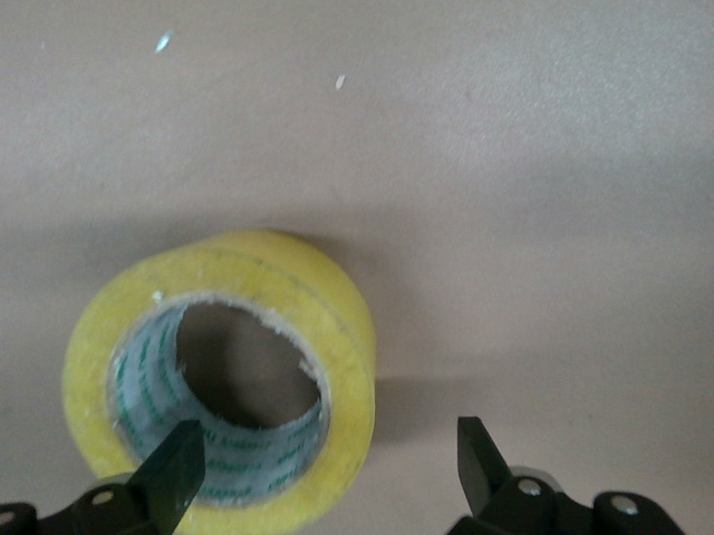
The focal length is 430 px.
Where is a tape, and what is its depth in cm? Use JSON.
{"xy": [273, 478], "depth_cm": 15.4}
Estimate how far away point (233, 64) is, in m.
0.16
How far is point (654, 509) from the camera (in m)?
0.09
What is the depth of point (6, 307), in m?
0.18
